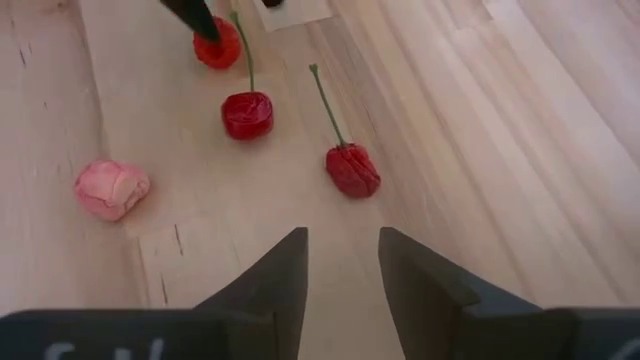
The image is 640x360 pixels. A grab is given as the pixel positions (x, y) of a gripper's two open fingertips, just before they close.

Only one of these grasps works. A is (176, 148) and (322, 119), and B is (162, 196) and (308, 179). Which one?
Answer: A

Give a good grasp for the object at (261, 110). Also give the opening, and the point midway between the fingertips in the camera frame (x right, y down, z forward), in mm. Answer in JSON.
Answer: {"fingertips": [[203, 128], [295, 121]], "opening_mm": 45, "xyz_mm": [-33, -28, 158]}

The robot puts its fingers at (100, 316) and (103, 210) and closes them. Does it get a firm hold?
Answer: No

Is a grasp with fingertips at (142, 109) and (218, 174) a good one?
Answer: No

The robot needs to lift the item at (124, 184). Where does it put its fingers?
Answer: [[83, 240], [156, 150]]

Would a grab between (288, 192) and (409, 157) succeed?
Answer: Yes

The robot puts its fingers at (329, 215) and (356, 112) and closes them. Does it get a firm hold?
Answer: No

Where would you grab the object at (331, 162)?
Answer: [[309, 182], [389, 162]]

